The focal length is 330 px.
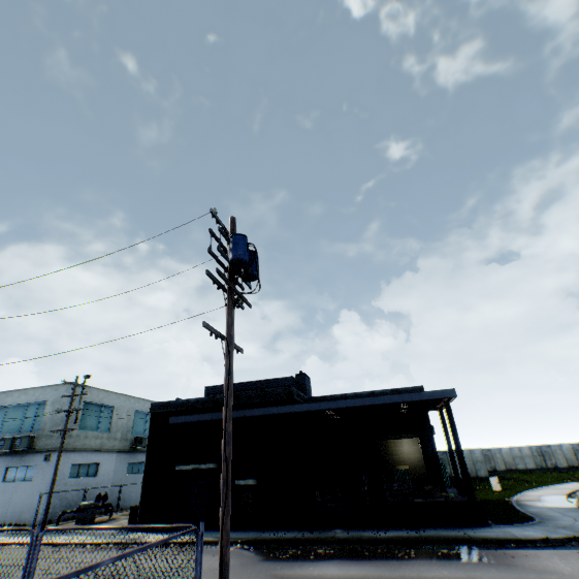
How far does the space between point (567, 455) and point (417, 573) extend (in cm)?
4875

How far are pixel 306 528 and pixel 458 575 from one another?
8.90m

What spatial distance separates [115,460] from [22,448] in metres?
7.73

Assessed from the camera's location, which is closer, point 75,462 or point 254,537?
point 254,537

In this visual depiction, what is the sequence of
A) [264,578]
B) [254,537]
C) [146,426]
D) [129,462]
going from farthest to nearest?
[146,426]
[129,462]
[254,537]
[264,578]

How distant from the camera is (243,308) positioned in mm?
10094

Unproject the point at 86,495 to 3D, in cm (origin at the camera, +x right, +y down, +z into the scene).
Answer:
(-1546, 1577, 2459)

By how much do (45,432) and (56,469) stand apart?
463 cm

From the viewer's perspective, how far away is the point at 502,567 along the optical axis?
1023cm

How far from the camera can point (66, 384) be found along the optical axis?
2724 cm

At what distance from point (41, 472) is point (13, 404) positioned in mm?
7109

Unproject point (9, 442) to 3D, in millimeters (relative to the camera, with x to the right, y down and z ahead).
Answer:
(-21857, 12024, 25334)

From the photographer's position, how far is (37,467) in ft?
81.2

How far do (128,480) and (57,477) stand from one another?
805 centimetres

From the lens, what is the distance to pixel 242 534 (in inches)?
643

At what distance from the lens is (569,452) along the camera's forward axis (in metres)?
43.7

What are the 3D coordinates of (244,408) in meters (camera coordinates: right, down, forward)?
(-2.81, 7.41, 20.21)

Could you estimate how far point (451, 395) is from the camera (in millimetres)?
16318

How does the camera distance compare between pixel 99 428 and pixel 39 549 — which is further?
pixel 99 428

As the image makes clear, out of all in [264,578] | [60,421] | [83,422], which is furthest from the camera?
[83,422]

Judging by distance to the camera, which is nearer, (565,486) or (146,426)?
(565,486)

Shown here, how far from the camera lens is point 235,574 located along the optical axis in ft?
36.0

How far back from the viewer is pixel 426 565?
10.8 m
